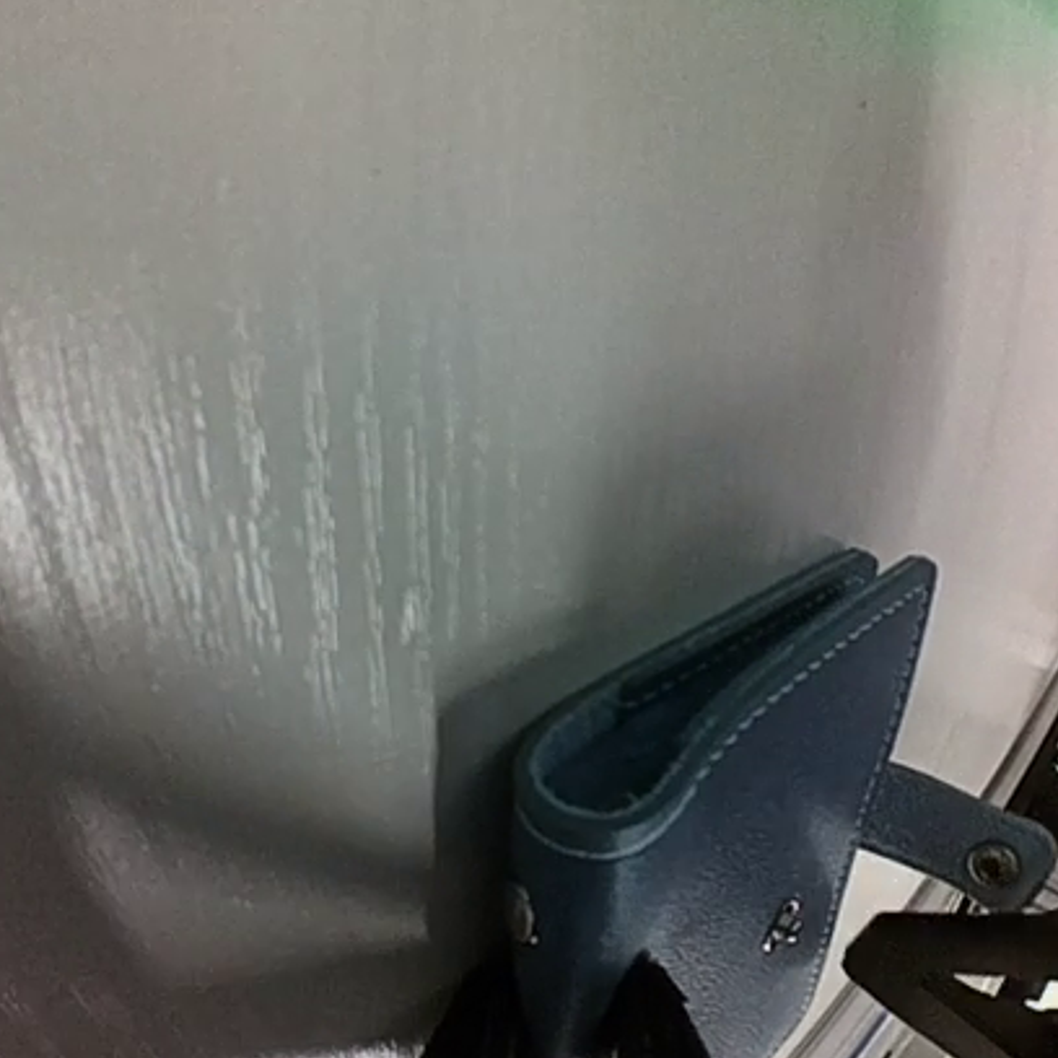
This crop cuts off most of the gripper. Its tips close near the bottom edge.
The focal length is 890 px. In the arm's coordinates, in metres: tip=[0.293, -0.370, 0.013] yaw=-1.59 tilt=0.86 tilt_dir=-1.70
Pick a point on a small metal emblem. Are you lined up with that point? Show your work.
Small metal emblem: at (781, 924)
Where the gripper would land, going straight down: (558, 1009)
Error right in the picture ~ 0.037 m
Error up in the picture ~ -0.013 m (measured in the arm's xy plane; from this camera angle, the point appears above the landing spot)
Picture right, in the arm's axes = (cos(yaw), sin(yaw)) = (cos(-1.59), sin(-1.59)) = (-0.019, -1.000)
Picture up, in the arm's axes = (-sin(yaw), cos(yaw)) = (1.000, -0.019)
Move = error right * picture right + error up * picture up = 0.037 * (-0.019, -1.000) + (-0.013) * (1.000, -0.019) = (-0.014, -0.037) m
New position = tip + move = (0.293, -0.370) + (-0.014, -0.037) = (0.279, -0.407) m
Length of the move = sqrt((-0.014)**2 + (-0.037)**2) = 0.040 m
Lined up (within 0.02 m)? 0.040 >= 0.02, so no
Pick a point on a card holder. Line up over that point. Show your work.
Card holder: at (755, 802)
Where the gripper would land, going straight down: (558, 1009)
Error right in the picture ~ 0.024 m
Error up in the picture ~ 0.022 m
Picture right, in the arm's axes = (cos(yaw), sin(yaw)) = (cos(-1.59), sin(-1.59)) = (-0.019, -1.000)
Picture up, in the arm's axes = (-sin(yaw), cos(yaw)) = (1.000, -0.019)
Move = error right * picture right + error up * picture up = 0.024 * (-0.019, -1.000) + 0.022 * (1.000, -0.019) = (0.022, -0.024) m
New position = tip + move = (0.293, -0.370) + (0.022, -0.024) = (0.315, -0.394) m
Length of the move = sqrt(0.022**2 + (-0.024)**2) = 0.033 m
Lined up already (within 0.02 m)? 0.033 >= 0.02, so no
